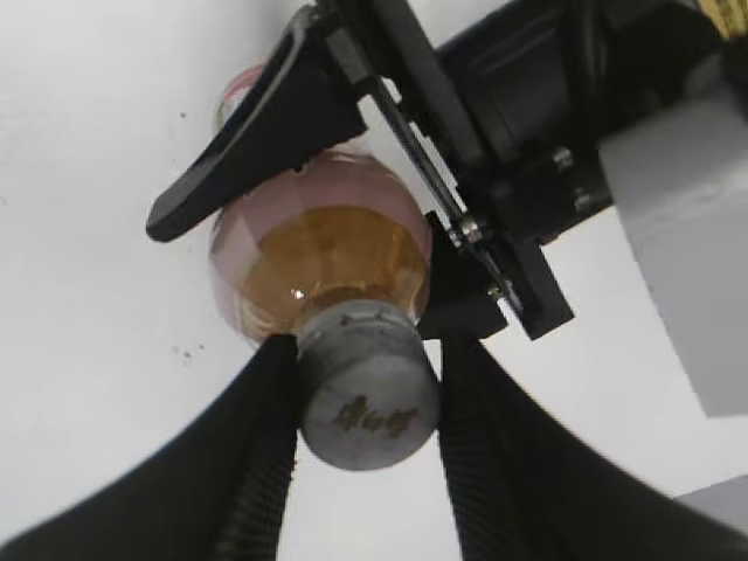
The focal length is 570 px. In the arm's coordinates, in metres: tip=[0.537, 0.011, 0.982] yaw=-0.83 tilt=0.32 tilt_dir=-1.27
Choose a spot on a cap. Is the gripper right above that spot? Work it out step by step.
Cap: at (368, 400)
Spot straight below the gripper: (371, 379)
Offset right in the picture ≈ -0.004 m
Offset up in the picture ≈ 0.006 m, ignoring height (the point only appears below the landing spot because of the viewpoint)
Picture right, in the arm's axes = (cos(yaw), sin(yaw)) = (cos(-0.83), sin(-0.83)) = (0.675, -0.738)
Picture up, in the arm's axes = (-sin(yaw), cos(yaw)) = (0.738, 0.675)
Move = offset right × picture right + offset up × picture up = -0.004 × (0.675, -0.738) + 0.006 × (0.738, 0.675) = (0.002, 0.007) m
New position = tip + move = (0.537, 0.011) + (0.002, 0.007) = (0.539, 0.018) m
Length of the move = √(0.002² + 0.007²) = 0.007 m
Lined up (within 0.02 m)? 0.007 < 0.02, so yes
